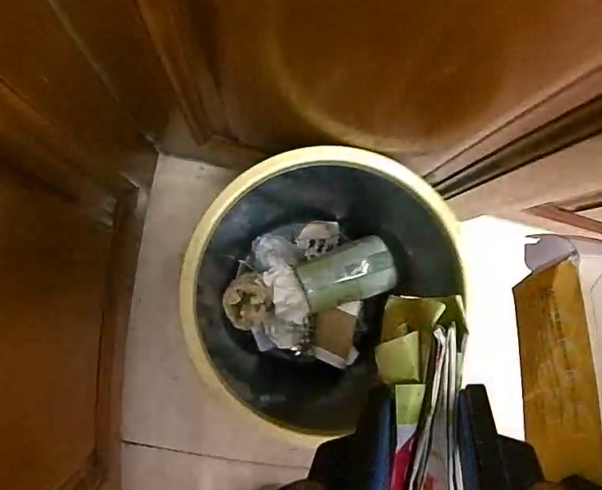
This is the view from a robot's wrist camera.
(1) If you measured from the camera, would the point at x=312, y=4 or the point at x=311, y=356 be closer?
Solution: point at x=312, y=4
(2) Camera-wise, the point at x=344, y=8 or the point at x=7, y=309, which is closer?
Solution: point at x=344, y=8
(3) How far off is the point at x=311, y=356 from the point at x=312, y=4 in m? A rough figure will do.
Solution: 0.44
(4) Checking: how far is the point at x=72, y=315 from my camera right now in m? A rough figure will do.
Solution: 0.37
